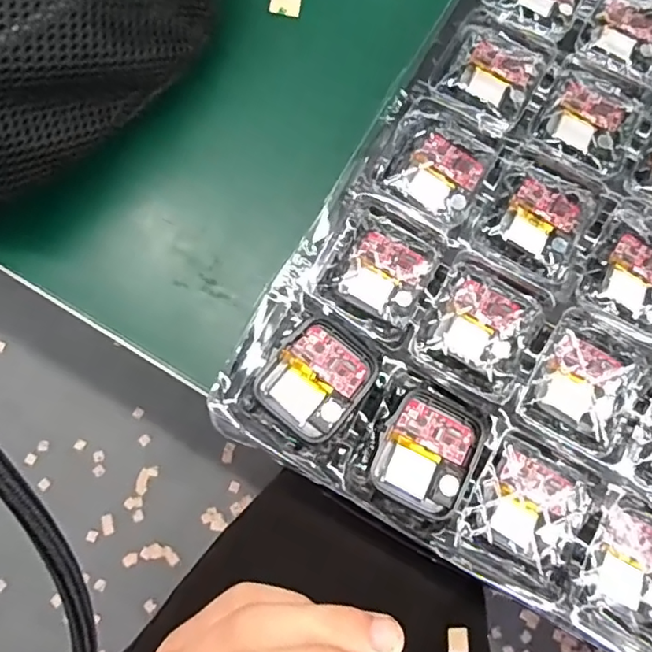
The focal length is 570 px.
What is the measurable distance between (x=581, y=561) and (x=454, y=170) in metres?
0.172

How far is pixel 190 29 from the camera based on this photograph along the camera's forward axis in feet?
0.870

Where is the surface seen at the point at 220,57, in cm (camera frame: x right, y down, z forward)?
(-5.3, -13.6, 28.8)

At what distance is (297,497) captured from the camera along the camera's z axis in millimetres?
379

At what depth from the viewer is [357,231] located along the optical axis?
0.821 feet

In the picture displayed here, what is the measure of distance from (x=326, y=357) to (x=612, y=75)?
0.192m

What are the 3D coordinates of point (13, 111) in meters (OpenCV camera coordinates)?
(-0.123, -0.085, 0.230)

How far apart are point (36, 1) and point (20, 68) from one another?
1.01 inches

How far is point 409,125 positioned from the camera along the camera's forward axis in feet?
0.836

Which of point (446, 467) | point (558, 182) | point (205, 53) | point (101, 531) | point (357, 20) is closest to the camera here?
point (446, 467)

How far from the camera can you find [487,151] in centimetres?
25.3

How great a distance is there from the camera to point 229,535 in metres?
0.386

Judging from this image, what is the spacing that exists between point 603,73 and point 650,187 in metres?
0.062

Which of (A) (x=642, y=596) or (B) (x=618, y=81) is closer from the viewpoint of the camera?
(A) (x=642, y=596)

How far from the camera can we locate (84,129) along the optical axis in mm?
258

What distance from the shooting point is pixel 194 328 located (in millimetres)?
276

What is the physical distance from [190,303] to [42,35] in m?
0.123

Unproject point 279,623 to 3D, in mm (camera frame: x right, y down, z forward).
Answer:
(-14, 91, 181)

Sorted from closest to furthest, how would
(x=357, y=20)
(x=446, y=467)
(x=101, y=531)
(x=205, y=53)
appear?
(x=446, y=467) < (x=205, y=53) < (x=357, y=20) < (x=101, y=531)

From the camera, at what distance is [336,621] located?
0.183 meters

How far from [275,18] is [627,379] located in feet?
0.822

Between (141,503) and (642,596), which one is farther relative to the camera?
(141,503)

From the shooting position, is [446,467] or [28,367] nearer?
[446,467]
